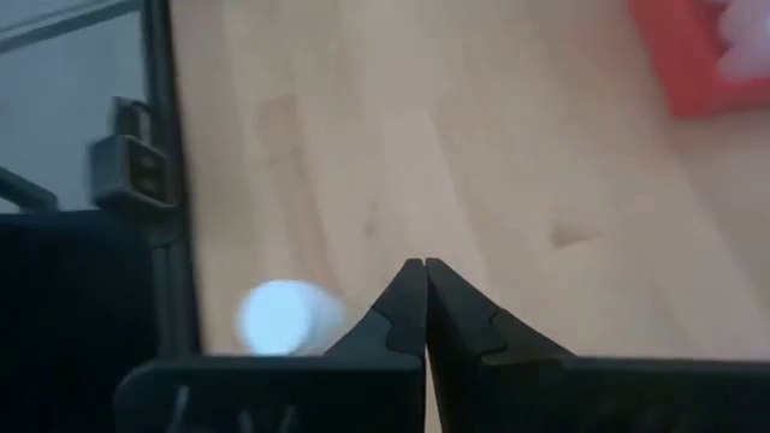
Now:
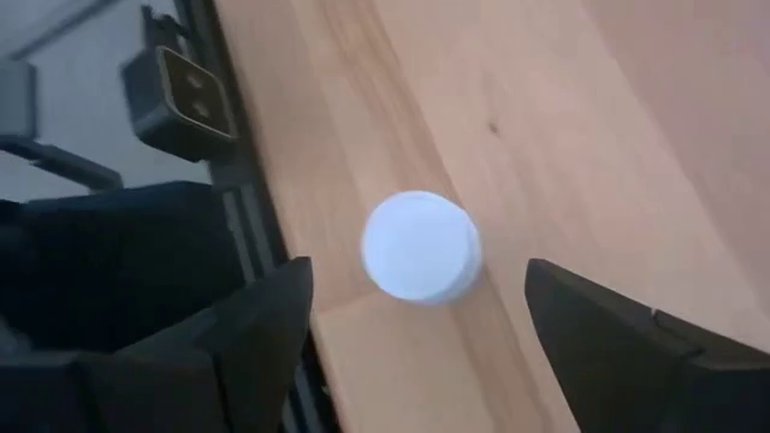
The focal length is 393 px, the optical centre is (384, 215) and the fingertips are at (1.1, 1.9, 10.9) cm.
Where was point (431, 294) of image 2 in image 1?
[280, 352]
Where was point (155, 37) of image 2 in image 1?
[123, 126]
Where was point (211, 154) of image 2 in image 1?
[150, 218]
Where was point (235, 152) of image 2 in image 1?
[171, 217]
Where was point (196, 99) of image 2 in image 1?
[146, 176]
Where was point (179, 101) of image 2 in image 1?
[132, 178]
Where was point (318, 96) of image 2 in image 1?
[246, 182]
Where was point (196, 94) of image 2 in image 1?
[147, 172]
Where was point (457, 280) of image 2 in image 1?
[303, 339]
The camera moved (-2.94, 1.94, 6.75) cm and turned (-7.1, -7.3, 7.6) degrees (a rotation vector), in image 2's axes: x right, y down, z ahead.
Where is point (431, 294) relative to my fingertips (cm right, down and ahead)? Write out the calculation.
In image 1: (280, 352)
Lens distortion: small
Corrected for the turn = (280, 352) rotated by (7.1, 7.3, -7.6) degrees = (349, 306)
Parallax in x = 349 - 431 = -82 px
Pixels from centre = 349 - 384 = -35 px
Depth = (focal length · move right - pixels from centre · move ahead) / parallax = (393 · (-2.94) - (-35) · 6.75) / (-82) = (-1155.42 - (-236.25)) / (-82) = -919.17 / (-82) = 11.2 cm
Right of the camera = (x - centre x) · depth / focal length = (431 - 384) · 11.2 / 393 = 1.3 cm
Down from the camera = (y - centre y) · depth / focal length = (294 - 215) · 11.2 / 393 = 2.3 cm
Offset = (right, down, depth) - fingertips = (1.3, 2.3, 11.2) - (1.1, 1.9, 10.9) = (0.2, 0.4, 0.3) cm
Between the fingers? yes
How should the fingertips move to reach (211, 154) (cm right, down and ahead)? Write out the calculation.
In image 1: (150, 218)
Lens distortion: small
Corrected for the turn = (150, 218) rotated by (7.1, 7.3, -7.6) degrees = (212, 196)
Parallax in y = 196 - 154 = 42 px
Pixels from centre = 196 - 215 = -19 px
Depth = (focal length · move down - pixels from centre · move ahead) / parallax = (393 · 1.94 - (-19) · 6.75) / 42 = (762.42 - (-128.25)) / 42 = 890.67 / 42 = 21.2 cm
Right of the camera = (x - centre x) · depth / focal length = (211 - 384) · 21.2 / 393 = -9.3 cm
Down from the camera = (y - centre y) · depth / focal length = (154 - 215) · 21.2 / 393 = -3.3 cm
Offset = (right, down, depth) - fingertips = (-9.3, -3.3, 21.2) - (1.1, 1.9, 10.9) = (-10.4, -5.2, 10.3) cm
Between the fingers? no
